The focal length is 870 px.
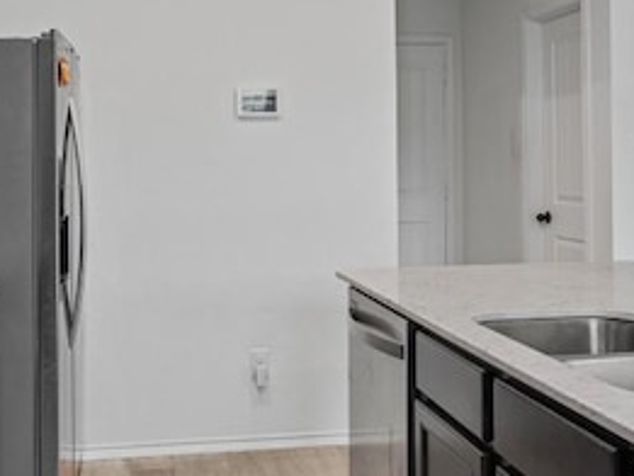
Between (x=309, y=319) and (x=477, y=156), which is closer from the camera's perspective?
(x=309, y=319)

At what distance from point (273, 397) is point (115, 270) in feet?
2.99

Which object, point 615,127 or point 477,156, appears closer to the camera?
point 615,127

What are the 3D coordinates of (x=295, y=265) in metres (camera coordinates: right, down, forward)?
(-0.10, 0.12, 3.96)

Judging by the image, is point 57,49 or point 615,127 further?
point 615,127

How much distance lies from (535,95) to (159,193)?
242 cm

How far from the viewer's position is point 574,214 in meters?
4.70

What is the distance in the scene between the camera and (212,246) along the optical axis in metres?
3.87

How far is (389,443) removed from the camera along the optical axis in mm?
2361

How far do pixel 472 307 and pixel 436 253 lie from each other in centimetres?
407

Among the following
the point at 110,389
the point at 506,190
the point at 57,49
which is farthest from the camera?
the point at 506,190

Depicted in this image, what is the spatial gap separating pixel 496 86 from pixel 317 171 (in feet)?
6.62

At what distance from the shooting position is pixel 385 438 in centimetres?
241

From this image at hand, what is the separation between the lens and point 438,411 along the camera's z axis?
79.4 inches

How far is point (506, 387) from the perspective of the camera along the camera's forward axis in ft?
5.41

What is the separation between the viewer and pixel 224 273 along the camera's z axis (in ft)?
12.8

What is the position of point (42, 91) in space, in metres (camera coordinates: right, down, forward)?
(-0.88, -0.47, 2.69)

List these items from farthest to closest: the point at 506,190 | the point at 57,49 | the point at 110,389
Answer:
the point at 506,190 > the point at 110,389 > the point at 57,49

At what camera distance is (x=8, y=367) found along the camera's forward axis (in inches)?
107

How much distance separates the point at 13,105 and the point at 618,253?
290cm

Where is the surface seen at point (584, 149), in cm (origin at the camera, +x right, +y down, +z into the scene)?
(135, -46, 449)

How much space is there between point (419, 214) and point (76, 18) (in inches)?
123

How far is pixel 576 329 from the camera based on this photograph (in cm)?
210
